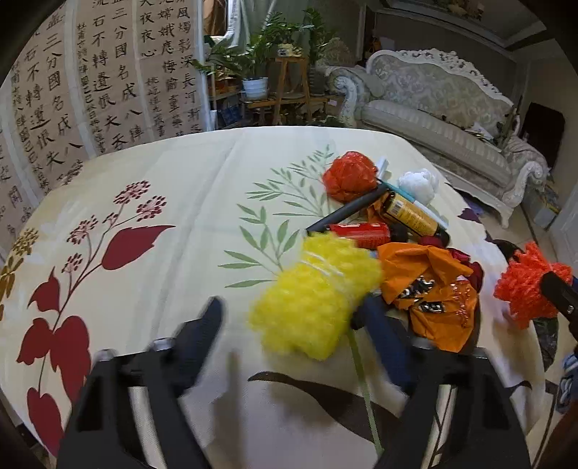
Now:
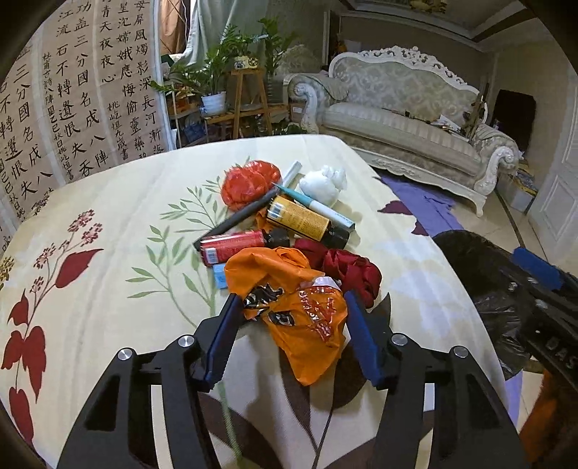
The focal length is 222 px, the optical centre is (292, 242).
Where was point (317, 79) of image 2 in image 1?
[357, 74]
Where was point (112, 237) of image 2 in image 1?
[186, 213]
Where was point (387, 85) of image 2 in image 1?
[425, 86]
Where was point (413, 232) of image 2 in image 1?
[485, 239]
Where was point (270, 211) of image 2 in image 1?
[391, 207]
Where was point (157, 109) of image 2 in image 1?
[198, 89]
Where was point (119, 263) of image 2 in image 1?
[203, 245]
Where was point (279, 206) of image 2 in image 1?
[399, 203]
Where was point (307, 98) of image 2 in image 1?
[347, 92]
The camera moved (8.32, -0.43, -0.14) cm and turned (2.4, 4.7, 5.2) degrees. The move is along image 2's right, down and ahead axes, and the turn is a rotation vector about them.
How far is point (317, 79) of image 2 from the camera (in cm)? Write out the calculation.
Match in image 1: (357, 74)
Lens distortion: too large to triangulate
Depth ≈ 133.3 cm
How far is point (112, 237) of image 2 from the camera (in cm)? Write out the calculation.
Match in image 1: (186, 213)
Lens distortion: too large to triangulate
Depth ≈ 19.4 cm
